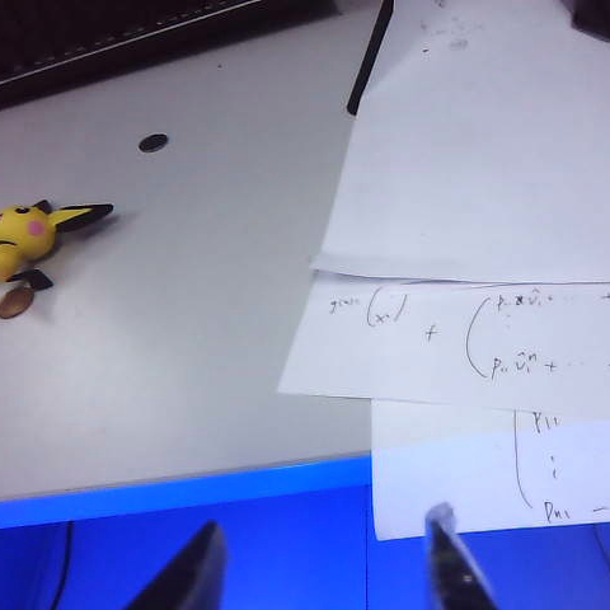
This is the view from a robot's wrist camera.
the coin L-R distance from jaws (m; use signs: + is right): -0.180
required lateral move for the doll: left
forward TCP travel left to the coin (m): 0.188
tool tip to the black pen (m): 0.370
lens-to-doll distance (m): 0.301
